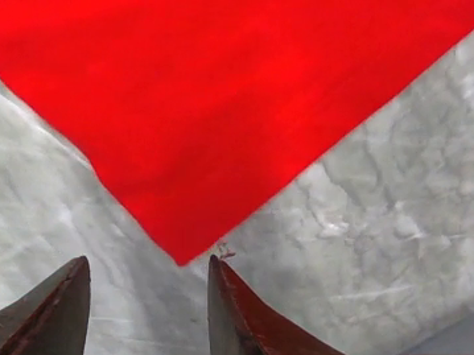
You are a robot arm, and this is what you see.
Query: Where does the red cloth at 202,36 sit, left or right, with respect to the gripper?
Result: right
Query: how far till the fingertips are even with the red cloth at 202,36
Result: That'd be 50 millimetres.
